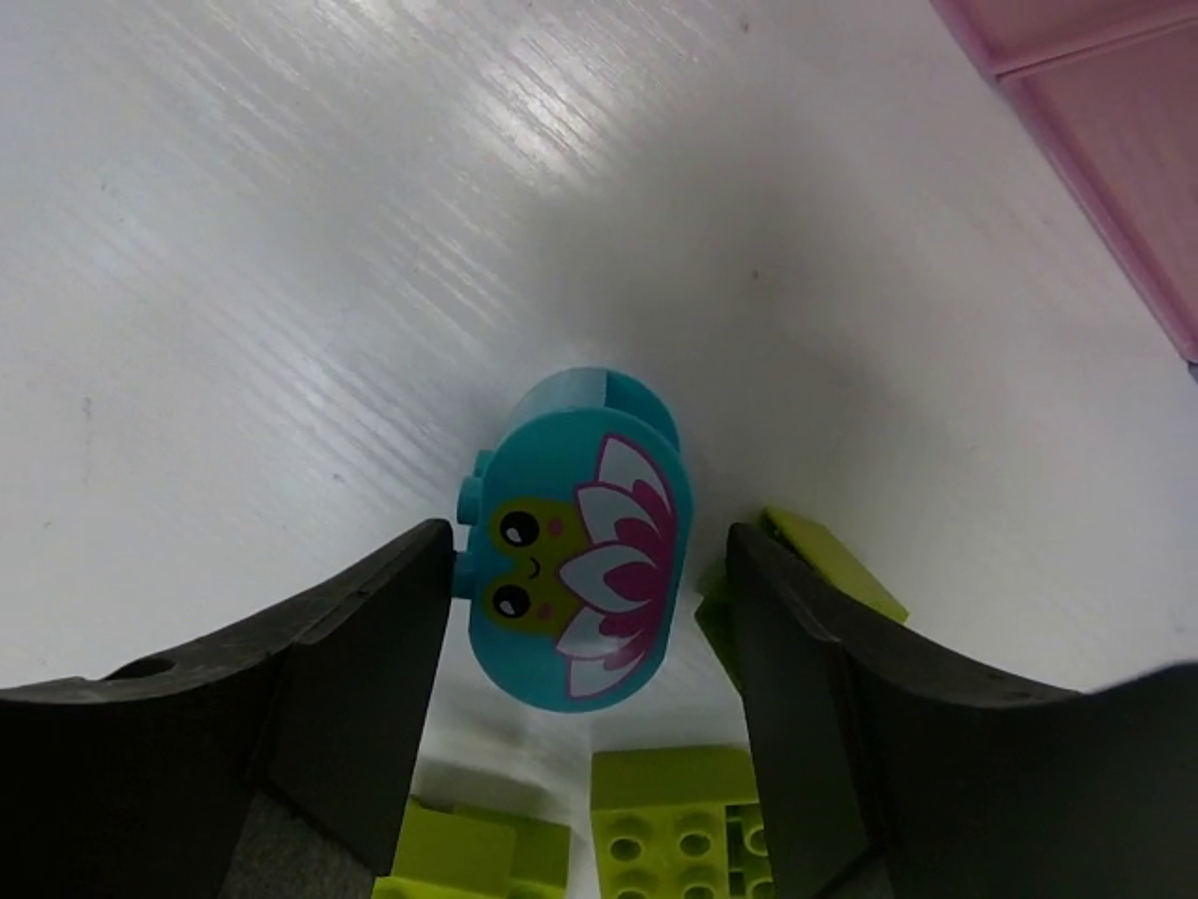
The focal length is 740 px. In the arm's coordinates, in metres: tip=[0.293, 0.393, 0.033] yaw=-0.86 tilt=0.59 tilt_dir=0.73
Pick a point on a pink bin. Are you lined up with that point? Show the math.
Pink bin: pixel (1099, 73)
Spot straight below the gripper: (586, 538)
Error right in the image ~ 0.093 m
Error up in the image ~ 0.088 m
Image right, in the arm's axes = (cos(yaw), sin(yaw)) = (cos(-0.86), sin(-0.86)) = (0.652, -0.758)
Image up, in the arm's axes = (-sin(yaw), cos(yaw)) = (0.758, 0.652)
Move = error right * image right + error up * image up = 0.093 * (0.652, -0.758) + 0.088 * (0.758, 0.652) = (0.127, -0.013) m
Target = tip + move = (0.293, 0.393) + (0.127, -0.013) = (0.420, 0.380) m
Distance to move = sqrt(0.127**2 + (-0.013)**2) = 0.128 m
Lined up (within 0.02 m)? 0.128 >= 0.02, so no
